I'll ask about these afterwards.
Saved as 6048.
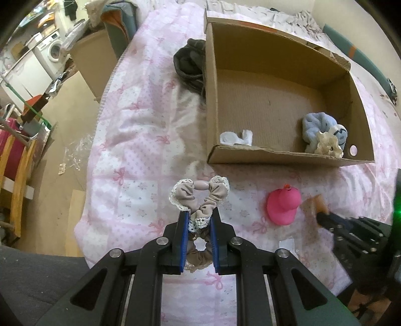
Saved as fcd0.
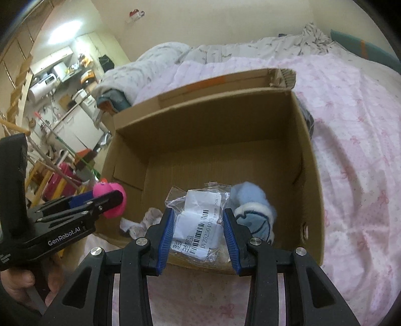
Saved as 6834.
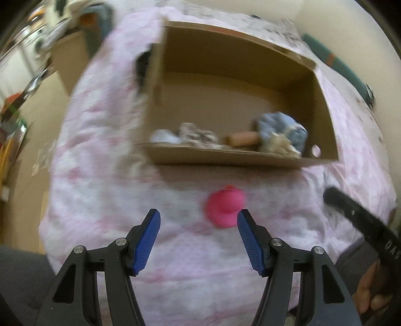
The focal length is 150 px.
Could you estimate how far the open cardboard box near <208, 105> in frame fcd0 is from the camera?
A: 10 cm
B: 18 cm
B: 18 cm
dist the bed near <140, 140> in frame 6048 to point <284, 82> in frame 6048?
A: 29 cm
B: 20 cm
A: 29 cm
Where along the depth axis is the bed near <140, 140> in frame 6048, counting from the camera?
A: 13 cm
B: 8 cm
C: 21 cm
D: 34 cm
C: 21 cm
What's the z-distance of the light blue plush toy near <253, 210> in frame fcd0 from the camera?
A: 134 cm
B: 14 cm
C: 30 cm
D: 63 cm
B: 14 cm
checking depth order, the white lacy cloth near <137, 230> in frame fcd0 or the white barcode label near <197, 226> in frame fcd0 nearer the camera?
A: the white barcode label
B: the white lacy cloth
A: the white barcode label
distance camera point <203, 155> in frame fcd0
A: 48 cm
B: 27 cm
B: 27 cm
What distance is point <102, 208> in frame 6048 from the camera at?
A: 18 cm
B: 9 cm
A: 18 cm
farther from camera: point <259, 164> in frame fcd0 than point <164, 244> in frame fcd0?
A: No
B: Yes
B: Yes
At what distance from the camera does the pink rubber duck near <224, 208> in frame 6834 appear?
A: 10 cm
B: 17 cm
B: 17 cm
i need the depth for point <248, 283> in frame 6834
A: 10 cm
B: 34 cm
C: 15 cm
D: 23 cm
C: 15 cm
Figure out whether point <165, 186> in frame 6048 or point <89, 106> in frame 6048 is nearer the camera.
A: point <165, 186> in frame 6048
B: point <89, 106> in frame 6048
A: point <165, 186> in frame 6048
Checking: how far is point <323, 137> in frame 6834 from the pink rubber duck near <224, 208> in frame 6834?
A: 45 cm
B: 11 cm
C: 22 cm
C: 22 cm
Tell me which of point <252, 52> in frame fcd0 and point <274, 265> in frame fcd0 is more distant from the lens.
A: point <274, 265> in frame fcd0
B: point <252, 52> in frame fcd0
B: point <252, 52> in frame fcd0
